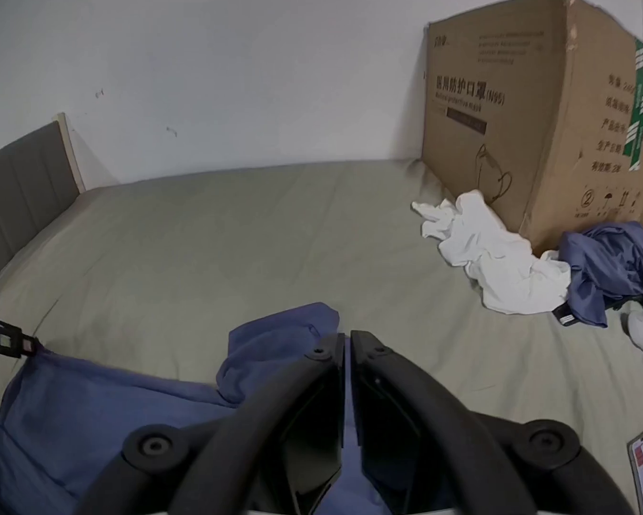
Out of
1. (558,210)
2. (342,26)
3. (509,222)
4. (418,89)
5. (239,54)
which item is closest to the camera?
(558,210)

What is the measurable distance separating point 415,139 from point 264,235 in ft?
2.166

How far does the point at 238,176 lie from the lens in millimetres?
844

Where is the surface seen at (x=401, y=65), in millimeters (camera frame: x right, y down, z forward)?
(252, -622, 702)

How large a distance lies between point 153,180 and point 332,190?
0.717m

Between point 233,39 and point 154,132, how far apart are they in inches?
18.03

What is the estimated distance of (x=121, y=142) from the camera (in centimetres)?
85.3

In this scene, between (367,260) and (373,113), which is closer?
(367,260)

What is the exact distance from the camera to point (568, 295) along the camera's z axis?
1.021 feet

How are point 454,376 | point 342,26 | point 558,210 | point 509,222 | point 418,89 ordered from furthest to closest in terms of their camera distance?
1. point 418,89
2. point 342,26
3. point 509,222
4. point 558,210
5. point 454,376

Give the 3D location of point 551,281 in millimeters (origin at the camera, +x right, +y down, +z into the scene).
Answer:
(358, 52, 325)

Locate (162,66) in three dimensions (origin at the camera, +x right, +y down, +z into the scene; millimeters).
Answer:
(-588, -631, 688)

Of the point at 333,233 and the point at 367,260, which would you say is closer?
the point at 367,260

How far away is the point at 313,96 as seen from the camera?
30.70 inches

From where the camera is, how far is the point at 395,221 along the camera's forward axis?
0.565m

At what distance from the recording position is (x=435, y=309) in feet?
1.219

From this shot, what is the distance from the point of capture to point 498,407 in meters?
0.241

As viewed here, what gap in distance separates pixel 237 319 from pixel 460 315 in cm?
32.3

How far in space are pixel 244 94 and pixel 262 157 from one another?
9.18 inches

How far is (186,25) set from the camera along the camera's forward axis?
0.605 m

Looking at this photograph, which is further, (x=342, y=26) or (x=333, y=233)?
(x=342, y=26)

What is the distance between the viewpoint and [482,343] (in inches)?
12.32

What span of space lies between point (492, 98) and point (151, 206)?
938mm
